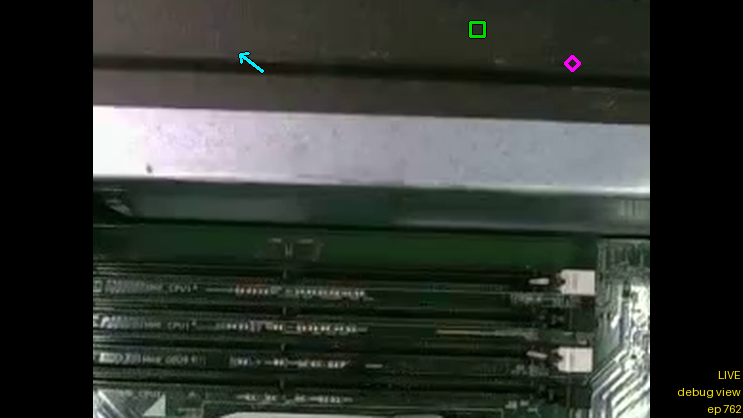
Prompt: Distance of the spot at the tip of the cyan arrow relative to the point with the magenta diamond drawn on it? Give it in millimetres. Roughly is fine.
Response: 29

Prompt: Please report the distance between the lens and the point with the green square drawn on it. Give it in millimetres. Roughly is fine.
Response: 69

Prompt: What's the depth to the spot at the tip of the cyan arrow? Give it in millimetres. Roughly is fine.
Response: 68

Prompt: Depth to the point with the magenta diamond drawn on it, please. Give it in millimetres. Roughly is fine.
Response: 68

